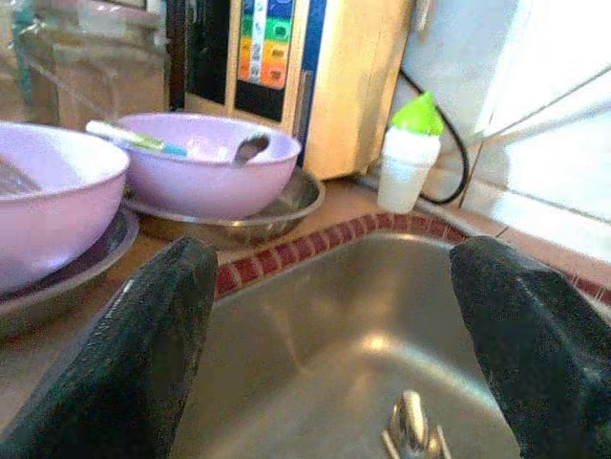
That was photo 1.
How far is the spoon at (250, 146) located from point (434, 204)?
27.6 cm.
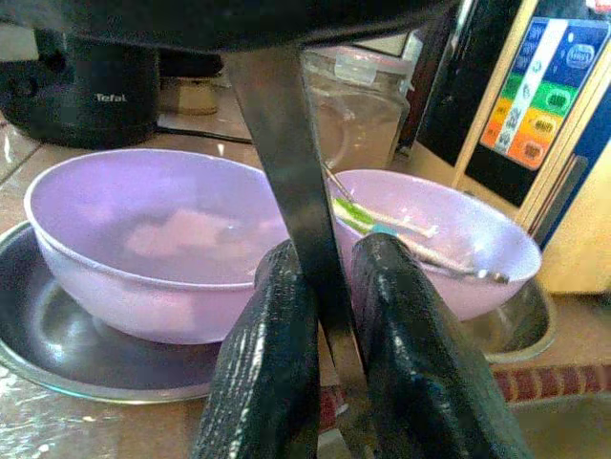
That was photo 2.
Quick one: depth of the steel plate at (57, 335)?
17.3 cm.
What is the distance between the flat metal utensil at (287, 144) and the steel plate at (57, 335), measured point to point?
16.8 cm.
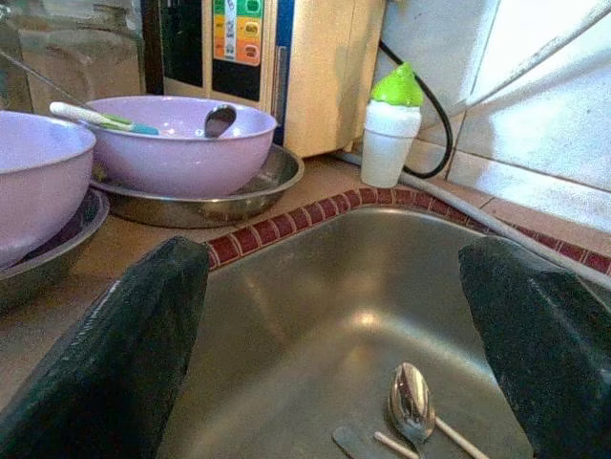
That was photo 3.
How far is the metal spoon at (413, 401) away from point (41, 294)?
30.1 cm.
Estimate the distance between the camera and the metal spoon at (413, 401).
34.1 cm.
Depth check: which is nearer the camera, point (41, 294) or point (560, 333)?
Point (560, 333).
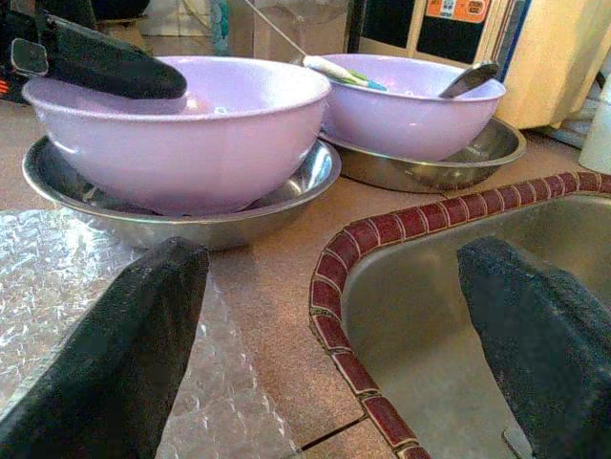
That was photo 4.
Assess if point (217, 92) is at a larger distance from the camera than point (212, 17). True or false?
False.
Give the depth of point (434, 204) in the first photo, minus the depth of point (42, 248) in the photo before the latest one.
24.5 cm.
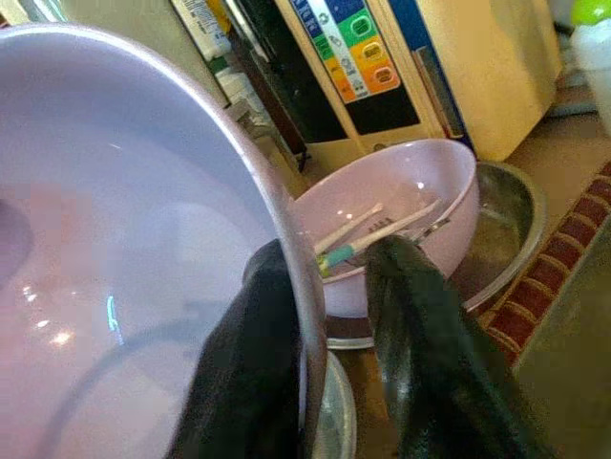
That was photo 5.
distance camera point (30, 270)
13.4 cm.
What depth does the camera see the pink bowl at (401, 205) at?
27.0 cm.
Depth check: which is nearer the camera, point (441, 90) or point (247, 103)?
Point (441, 90).
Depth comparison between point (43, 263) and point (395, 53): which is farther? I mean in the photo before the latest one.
Point (395, 53).
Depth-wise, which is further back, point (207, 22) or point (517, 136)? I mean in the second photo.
Point (517, 136).
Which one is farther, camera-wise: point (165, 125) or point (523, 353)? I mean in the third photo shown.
Point (165, 125).
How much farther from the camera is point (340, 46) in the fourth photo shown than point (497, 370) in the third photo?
32.7 cm.
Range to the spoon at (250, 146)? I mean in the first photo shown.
21.7 cm.
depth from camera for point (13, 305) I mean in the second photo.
17.1 cm.
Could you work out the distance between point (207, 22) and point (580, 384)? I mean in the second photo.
30.6 cm.
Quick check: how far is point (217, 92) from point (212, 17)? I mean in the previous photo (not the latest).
42.4 cm.
